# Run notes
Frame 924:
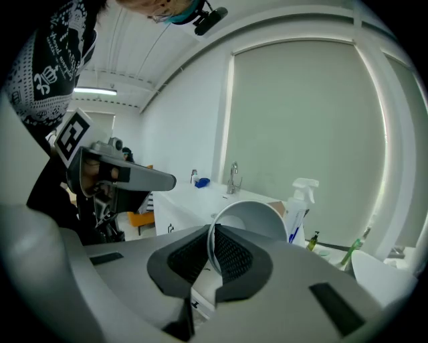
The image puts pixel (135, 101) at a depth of 243 centimeters.
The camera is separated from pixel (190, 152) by 116 centimeters.
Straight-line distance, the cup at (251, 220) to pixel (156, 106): 303 centimeters.
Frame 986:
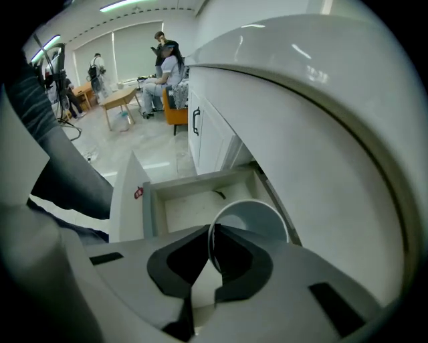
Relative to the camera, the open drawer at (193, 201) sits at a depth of 22 centimeters.
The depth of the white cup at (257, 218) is 12 centimeters.
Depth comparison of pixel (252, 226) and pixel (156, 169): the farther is pixel (156, 169).
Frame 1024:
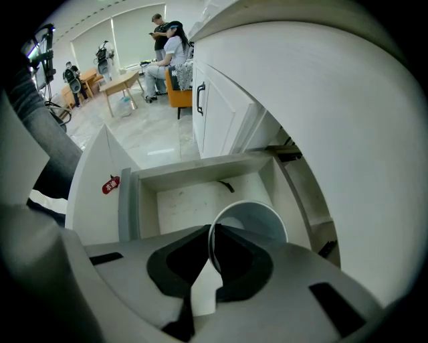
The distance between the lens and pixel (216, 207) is 17 centimeters.
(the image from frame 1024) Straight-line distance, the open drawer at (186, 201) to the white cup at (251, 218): 11 centimeters.
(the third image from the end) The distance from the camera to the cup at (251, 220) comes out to 13 centimeters.
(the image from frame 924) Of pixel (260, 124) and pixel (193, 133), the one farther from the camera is pixel (193, 133).
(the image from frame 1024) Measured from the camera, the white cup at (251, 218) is 12 centimeters away.
